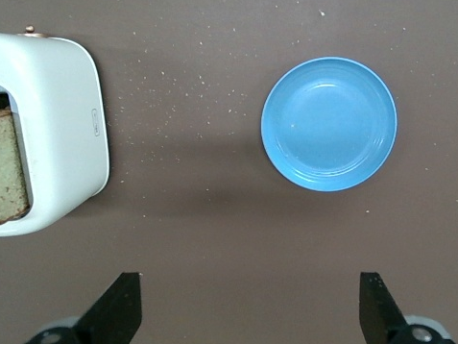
Along the tool's pointing axis, how far past the tip is the blue plate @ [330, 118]?

39.7cm

need the TCP aimed at the blue plate, camera frame up or down?

up

What's the planar correction from the current tool axis to the toaster?

left by 24.1cm, up by 11.0cm

What forward distance along the tool axis separates the fingertips from the toaster?

23.9cm

